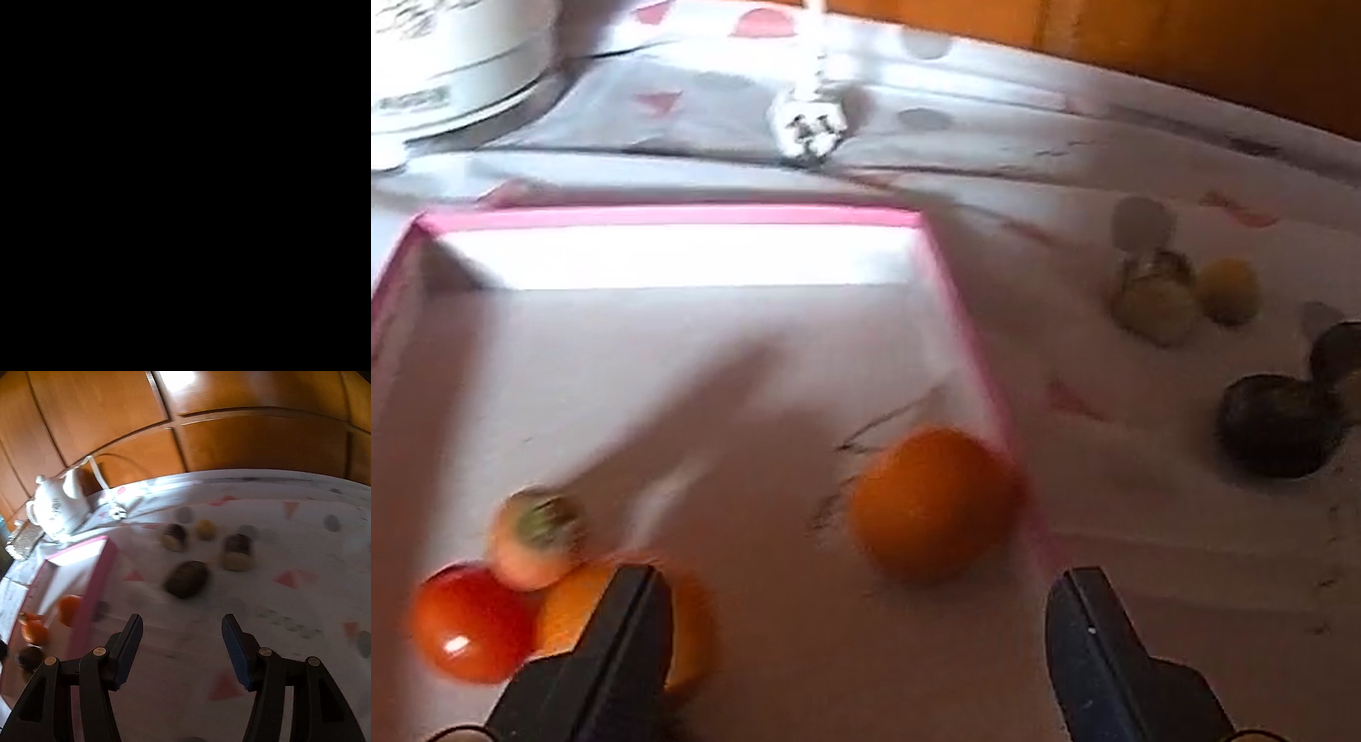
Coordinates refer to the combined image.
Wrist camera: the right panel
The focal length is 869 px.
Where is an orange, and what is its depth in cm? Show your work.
Pixel: (935, 506)
Edge pixels: (859, 553), (1009, 458)
Apparent size = √((1009 - 859)² + (553 - 458)²) = 178 px
True size ≈ 4.5 cm
Distance from the camera = focal length × true size / apparent size = 869 × 4.5 / 178 = 22.0 cm
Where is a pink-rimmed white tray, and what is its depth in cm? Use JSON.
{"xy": [609, 225], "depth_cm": 29.4}
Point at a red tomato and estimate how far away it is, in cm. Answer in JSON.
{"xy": [471, 626], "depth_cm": 16.8}
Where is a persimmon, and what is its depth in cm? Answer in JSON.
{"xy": [534, 534], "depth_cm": 16.9}
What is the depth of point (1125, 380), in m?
0.309
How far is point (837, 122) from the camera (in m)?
0.396
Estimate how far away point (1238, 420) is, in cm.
27.3
